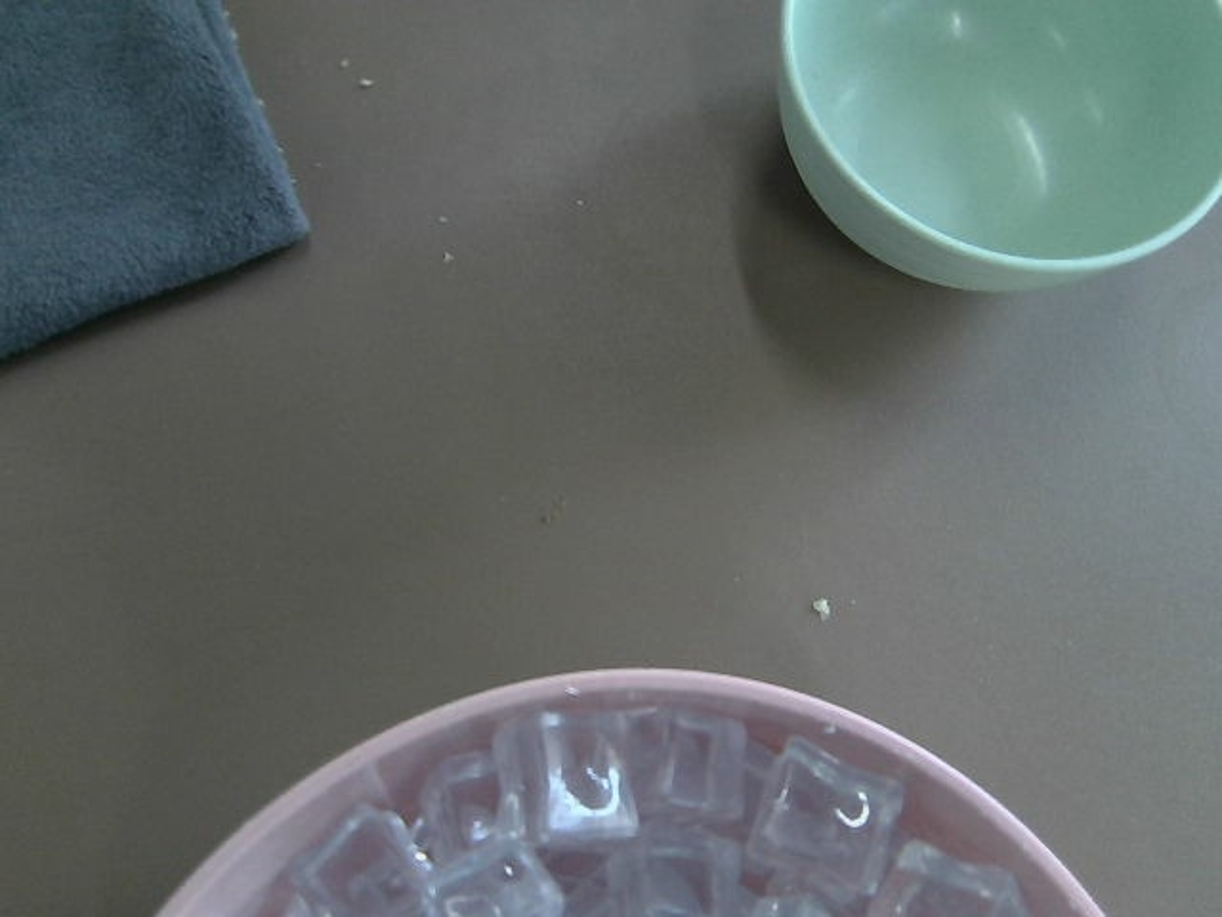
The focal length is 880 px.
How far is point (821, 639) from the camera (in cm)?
25.9
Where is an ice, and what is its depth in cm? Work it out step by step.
Location: (930, 883)
Edge pixels: (886, 878), (1014, 878)
Apparent span = 1014 - 886 = 128 px
Actual span ≈ 2.7 cm
Depth = focal length * actual span / apparent span = 880 * 2.7 / 128 = 18.6 cm
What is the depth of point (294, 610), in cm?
25.0
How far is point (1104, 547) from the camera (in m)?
0.273
